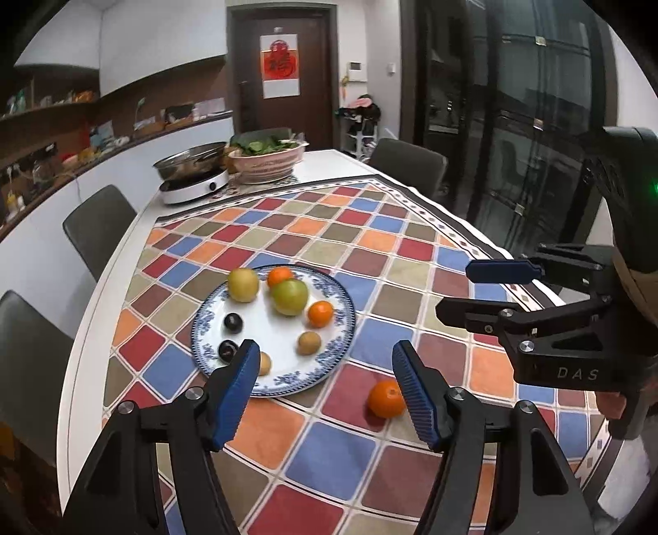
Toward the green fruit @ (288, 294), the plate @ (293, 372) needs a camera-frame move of 0.010 m left, 0.083 m up and 0.047 m forward.
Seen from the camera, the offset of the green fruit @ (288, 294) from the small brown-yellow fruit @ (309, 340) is 0.027 m left, 0.050 m up and 0.031 m forward.
